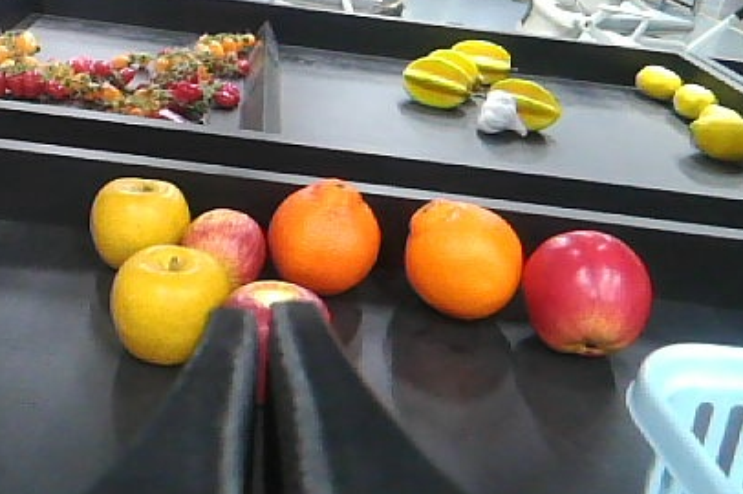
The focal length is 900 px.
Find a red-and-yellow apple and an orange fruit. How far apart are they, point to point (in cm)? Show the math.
Red-and-yellow apple: pixel (229, 233), depth ≈ 69.8 cm
Orange fruit: pixel (323, 231), depth ≈ 71.1 cm
Offset in the image plane ≈ 7.3 cm
Depth offset = 71.1 − 69.8 = 1.3 cm
Straight-line distance = √(offset in the image plane² + depth offset²) = √(7.3² + 1.3²) = 7.4 cm
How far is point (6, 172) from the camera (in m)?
0.789
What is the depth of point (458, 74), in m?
1.290
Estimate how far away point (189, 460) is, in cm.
8.0
